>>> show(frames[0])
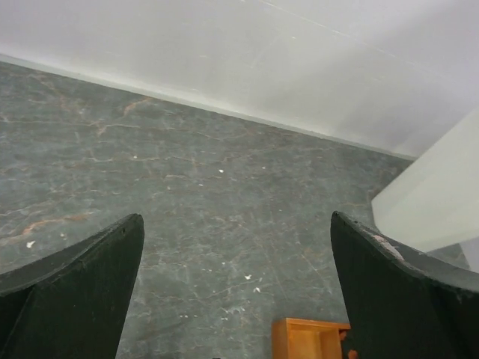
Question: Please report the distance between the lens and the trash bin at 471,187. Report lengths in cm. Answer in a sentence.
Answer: In this image, the depth of the trash bin at 471,187 is roughly 52.1 cm.

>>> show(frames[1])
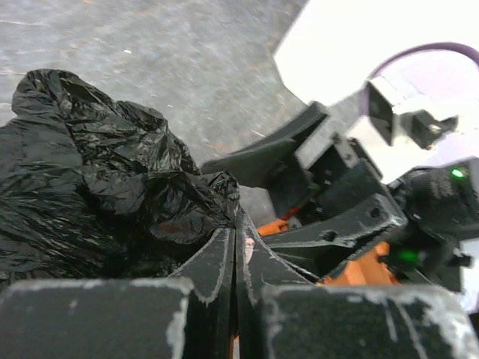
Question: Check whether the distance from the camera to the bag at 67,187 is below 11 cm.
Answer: no

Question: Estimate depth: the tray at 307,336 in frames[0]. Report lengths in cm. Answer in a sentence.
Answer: The camera's distance to the tray at 307,336 in frames[0] comes out to 50.4 cm.

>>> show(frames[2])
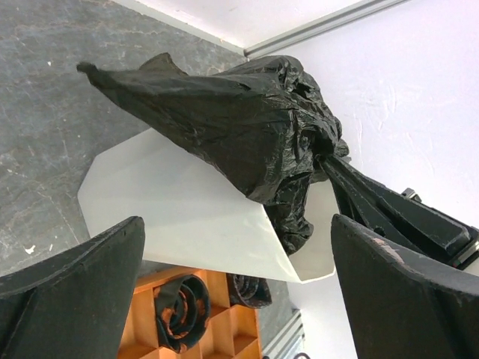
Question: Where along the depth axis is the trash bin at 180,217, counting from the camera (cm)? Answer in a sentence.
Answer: By my estimate, the trash bin at 180,217 is 29.9 cm from the camera.

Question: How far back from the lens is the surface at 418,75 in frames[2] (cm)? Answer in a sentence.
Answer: The photo places the surface at 418,75 in frames[2] at a depth of 70.0 cm.

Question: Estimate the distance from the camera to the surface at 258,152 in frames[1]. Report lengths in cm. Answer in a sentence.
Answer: From where the picture was taken, the surface at 258,152 in frames[1] is about 25.1 cm away.

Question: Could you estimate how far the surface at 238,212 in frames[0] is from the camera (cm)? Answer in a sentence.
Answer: The camera sees the surface at 238,212 in frames[0] at a depth of 58.3 cm.

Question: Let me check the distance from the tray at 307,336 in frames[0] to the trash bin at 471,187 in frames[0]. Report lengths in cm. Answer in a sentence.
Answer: Measured point to point, the tray at 307,336 in frames[0] and the trash bin at 471,187 in frames[0] are 36.0 cm apart.

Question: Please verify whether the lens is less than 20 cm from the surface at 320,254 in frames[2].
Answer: no

